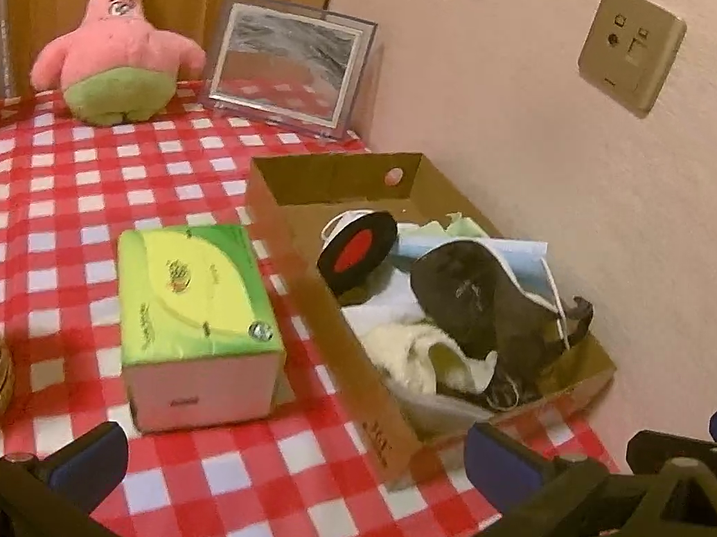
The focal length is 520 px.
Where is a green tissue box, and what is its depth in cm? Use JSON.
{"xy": [192, 306], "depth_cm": 31.0}
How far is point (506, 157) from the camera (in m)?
0.471
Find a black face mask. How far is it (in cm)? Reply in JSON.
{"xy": [476, 299], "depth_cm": 37.1}
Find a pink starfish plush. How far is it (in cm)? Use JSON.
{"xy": [117, 57], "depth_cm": 56.1}
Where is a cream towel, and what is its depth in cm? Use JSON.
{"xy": [407, 348], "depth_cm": 32.7}
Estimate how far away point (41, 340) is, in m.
0.371
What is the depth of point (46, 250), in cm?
44.5
